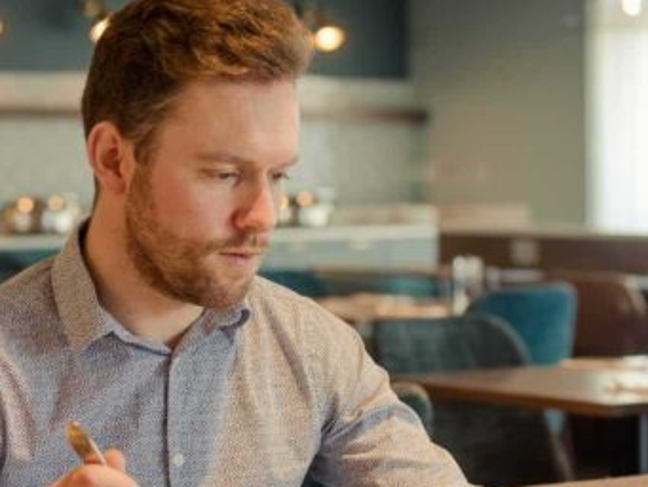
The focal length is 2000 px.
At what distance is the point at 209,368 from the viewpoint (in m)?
2.05

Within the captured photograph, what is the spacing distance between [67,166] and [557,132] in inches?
122

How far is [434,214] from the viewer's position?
528 inches

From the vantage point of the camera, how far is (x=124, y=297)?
6.65 feet

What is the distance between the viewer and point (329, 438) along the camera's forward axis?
7.15 ft

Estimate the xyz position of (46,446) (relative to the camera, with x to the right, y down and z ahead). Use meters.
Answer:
(-0.27, 0.20, 1.93)

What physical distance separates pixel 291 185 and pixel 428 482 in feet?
36.8

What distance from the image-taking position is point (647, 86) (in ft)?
40.1

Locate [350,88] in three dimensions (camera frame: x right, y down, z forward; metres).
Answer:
(0.18, -1.05, 13.59)

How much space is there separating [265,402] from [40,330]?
0.26m

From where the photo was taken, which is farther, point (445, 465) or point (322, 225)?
point (322, 225)

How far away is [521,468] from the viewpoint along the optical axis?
4.12m

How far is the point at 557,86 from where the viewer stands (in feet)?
41.9

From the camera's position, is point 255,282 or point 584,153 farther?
point 584,153

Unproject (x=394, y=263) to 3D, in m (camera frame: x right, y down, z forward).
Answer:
(0.43, 0.12, 12.12)

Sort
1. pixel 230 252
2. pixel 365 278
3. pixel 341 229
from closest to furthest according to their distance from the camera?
pixel 230 252 → pixel 365 278 → pixel 341 229

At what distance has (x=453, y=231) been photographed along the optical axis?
467 inches

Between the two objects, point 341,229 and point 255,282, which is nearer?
point 255,282

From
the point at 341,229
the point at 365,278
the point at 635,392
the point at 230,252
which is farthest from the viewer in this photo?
the point at 341,229

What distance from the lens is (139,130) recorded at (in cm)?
196

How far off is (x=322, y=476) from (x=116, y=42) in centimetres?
55

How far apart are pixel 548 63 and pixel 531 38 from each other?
0.23 m

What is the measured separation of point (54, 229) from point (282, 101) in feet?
32.0
